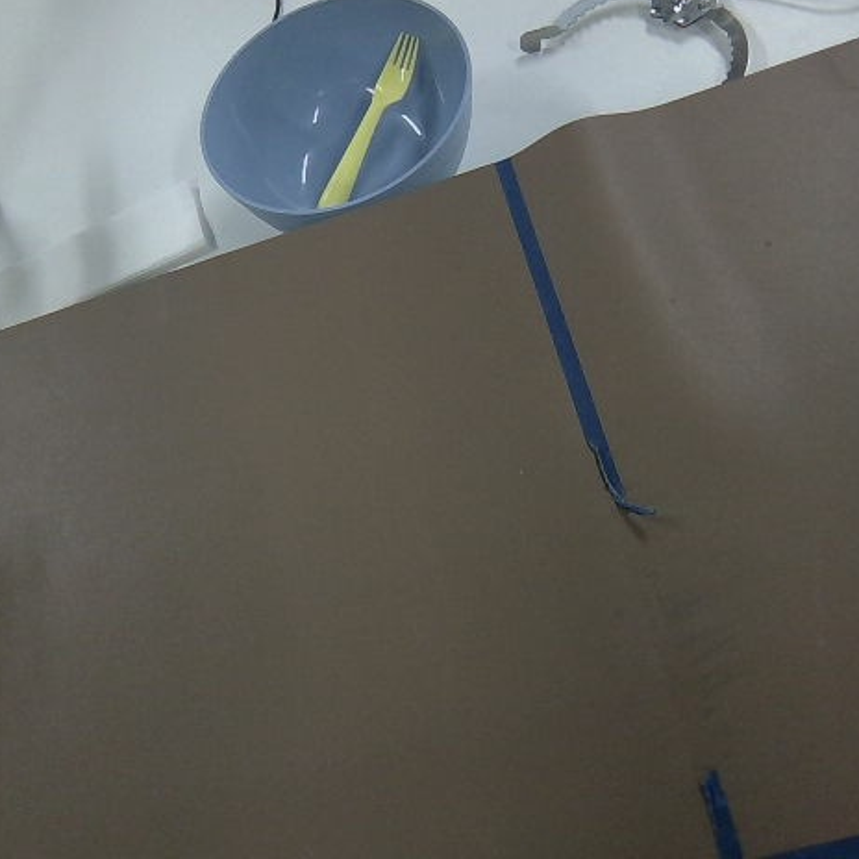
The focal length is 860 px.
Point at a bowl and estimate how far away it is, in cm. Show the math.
Pixel: (286, 108)
Edge pixels: (201, 149), (468, 60)
Size in the image = √((468 − 201)² + (149 − 60)²) = 281 px
Real size ≈ 19.4 cm
Depth = focal length × real size / size in the image = 860 × 19.4 / 281 = 59.4 cm
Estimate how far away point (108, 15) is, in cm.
83.9
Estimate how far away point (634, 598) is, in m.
0.406
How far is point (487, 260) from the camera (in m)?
0.500
